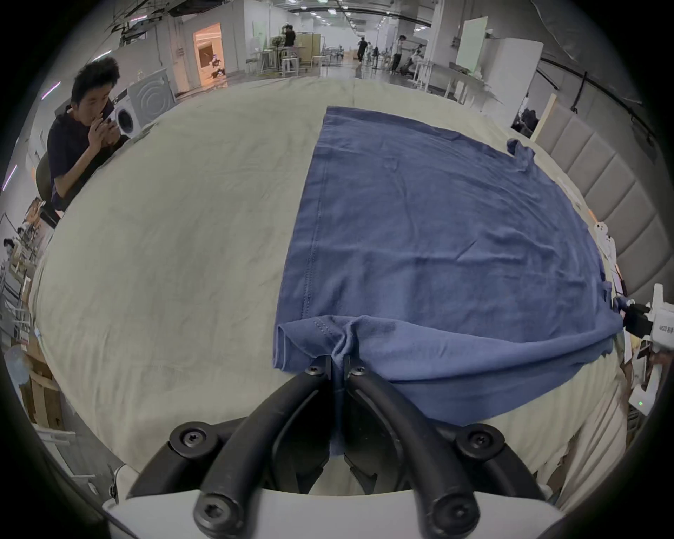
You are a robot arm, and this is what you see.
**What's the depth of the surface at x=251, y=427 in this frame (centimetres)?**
4.8 centimetres

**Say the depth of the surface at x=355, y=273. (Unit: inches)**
5.5 inches

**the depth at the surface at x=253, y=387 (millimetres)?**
96 millimetres

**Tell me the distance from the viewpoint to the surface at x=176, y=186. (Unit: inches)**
6.9 inches

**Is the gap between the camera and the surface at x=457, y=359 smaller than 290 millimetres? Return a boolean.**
True

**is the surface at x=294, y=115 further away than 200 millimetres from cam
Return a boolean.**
True

